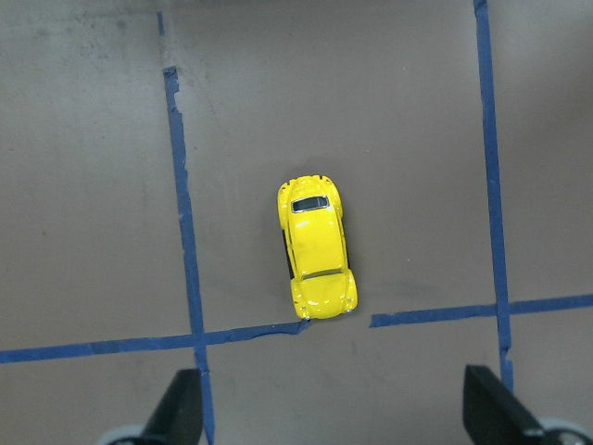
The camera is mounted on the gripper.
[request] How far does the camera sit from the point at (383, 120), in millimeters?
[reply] 328
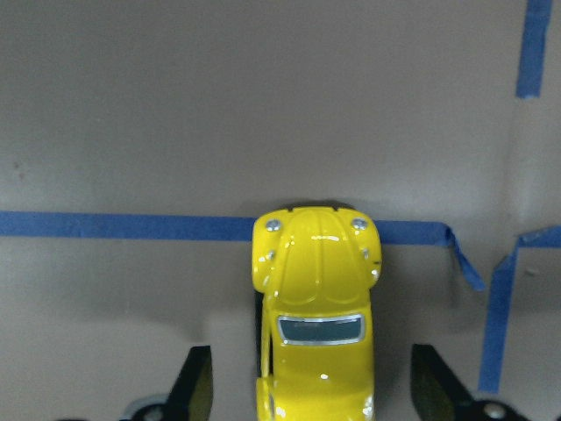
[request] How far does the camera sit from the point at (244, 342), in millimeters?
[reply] 178
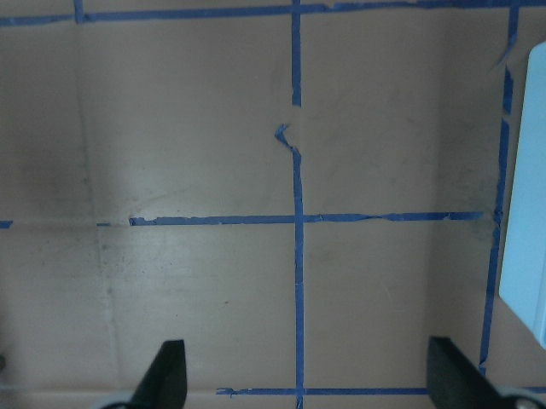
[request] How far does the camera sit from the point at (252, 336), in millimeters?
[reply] 517
